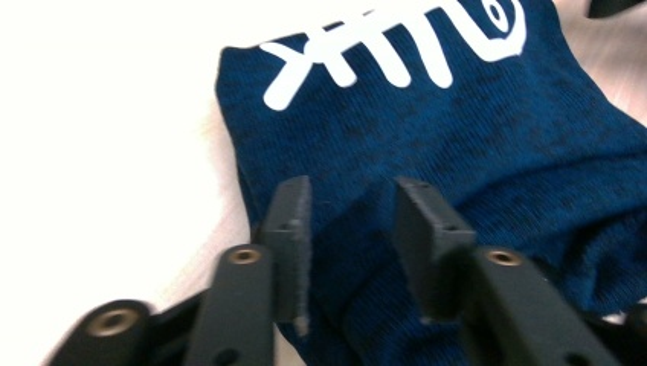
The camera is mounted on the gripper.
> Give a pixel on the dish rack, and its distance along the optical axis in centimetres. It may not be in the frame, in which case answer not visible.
not visible
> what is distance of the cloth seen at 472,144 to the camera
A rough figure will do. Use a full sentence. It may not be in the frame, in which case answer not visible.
The cloth seen at 472,144 is at a depth of 13 centimetres.
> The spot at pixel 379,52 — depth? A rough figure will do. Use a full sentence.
From where the picture was taken, the spot at pixel 379,52 is about 15 centimetres away.
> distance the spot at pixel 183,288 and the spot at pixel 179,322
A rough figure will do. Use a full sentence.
The actual distance between the spot at pixel 183,288 and the spot at pixel 179,322 is close to 8 centimetres.
